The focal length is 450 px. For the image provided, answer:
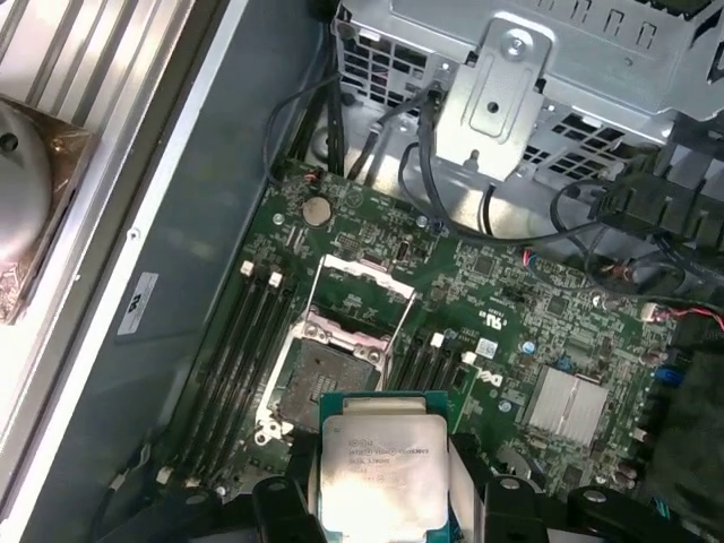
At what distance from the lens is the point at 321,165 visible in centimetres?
33.5

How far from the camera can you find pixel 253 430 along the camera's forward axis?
12.12 inches

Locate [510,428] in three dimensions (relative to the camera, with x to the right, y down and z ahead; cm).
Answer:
(10.5, 10.5, 30.9)

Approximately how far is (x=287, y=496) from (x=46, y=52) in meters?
0.398

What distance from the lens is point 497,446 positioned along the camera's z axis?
1.011ft

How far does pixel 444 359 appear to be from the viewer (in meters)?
0.304

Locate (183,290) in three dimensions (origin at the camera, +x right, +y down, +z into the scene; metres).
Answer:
(-0.098, 0.008, 0.250)

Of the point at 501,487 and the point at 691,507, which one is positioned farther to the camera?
the point at 691,507

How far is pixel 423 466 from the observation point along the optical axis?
151 mm

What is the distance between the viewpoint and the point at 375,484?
0.494 ft

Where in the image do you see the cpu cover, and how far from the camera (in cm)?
[380, 278], 31.4 cm

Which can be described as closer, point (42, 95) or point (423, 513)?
point (423, 513)

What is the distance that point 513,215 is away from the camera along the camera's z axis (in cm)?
33.1

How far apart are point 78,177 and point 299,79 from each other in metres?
0.184

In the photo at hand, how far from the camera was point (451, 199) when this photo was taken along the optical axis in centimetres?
33.1

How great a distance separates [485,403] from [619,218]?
146 millimetres

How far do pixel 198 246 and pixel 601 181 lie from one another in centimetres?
26.4

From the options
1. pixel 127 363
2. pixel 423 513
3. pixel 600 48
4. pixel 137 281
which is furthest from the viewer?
pixel 600 48
